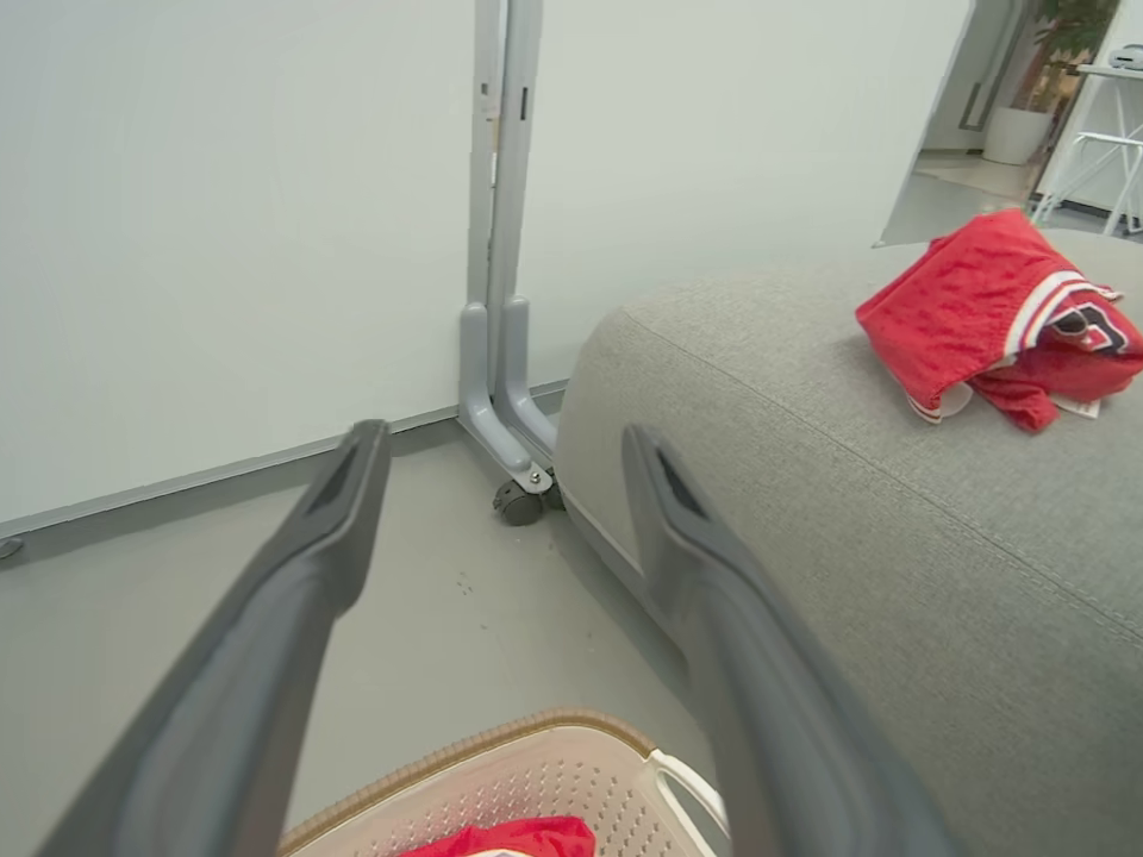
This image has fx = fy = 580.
The physical width of the clothing seen at [992, 319] comes out to 135 mm.
A straight line from the potted plant seen at [1024, 129] to the caster seen at [516, 504] would be 5412 mm long.
Of the clothing seen at [992, 319] and the potted plant, the one in front from the camera's view is the clothing.
